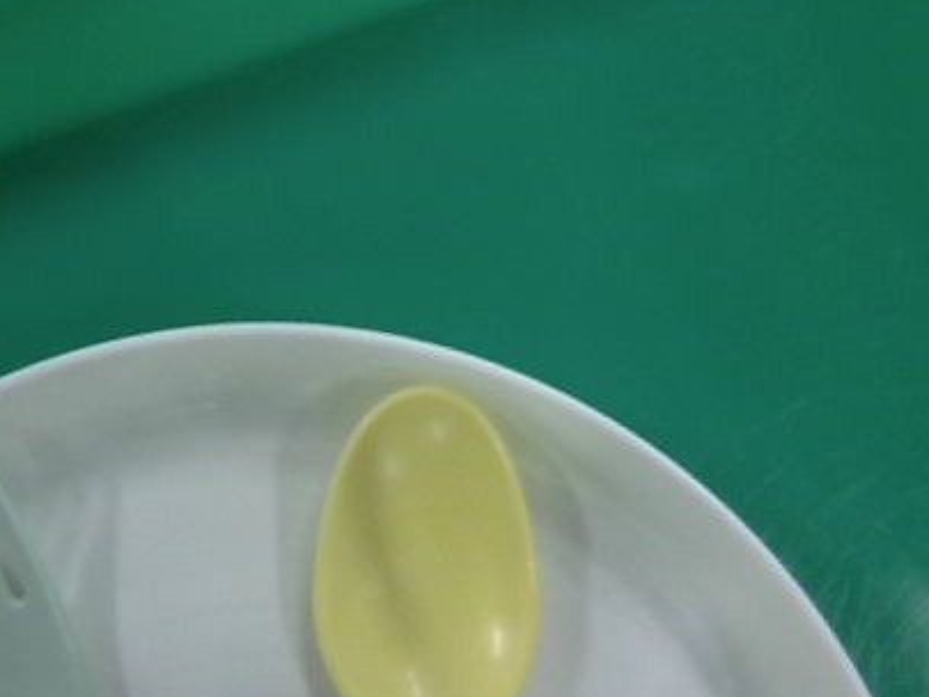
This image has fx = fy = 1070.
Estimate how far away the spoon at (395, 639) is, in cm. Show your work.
True size ≈ 3.2 cm
Edge pixels: (317, 639), (535, 639)
Size in the image = 535 − 317 = 218 px
Depth = focal length × true size ÷ size in the image = 1070 × 3.2 ÷ 218 = 15.7 cm
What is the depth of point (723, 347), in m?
0.172
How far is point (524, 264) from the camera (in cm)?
17.3
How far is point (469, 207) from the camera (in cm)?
17.4
